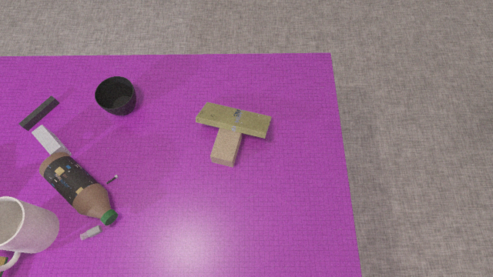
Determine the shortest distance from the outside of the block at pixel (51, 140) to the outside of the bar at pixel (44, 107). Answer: 5.0cm
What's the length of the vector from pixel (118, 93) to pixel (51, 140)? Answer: 17.6cm
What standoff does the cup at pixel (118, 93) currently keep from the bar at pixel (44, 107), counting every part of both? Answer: 11.6cm
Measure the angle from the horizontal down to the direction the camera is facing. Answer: 66°
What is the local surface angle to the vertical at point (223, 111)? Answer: 57°
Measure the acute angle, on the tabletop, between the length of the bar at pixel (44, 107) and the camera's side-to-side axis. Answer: 53°
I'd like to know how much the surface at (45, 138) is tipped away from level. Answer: 0°
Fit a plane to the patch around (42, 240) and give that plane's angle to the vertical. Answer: 0°
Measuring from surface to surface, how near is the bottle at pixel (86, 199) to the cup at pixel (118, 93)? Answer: 11.8cm
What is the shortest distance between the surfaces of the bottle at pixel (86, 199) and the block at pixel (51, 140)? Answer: 1.2cm
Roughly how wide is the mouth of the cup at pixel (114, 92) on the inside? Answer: 8.2cm
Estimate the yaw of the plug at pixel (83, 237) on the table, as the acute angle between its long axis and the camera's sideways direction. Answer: 27°
